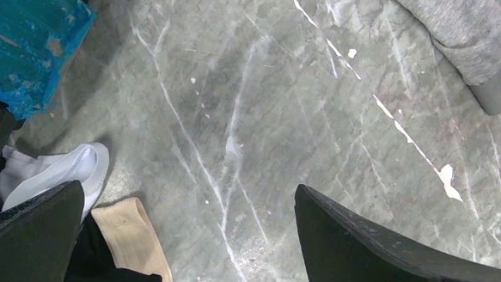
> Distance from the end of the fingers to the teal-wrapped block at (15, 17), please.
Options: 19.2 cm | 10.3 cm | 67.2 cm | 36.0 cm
10.3 cm
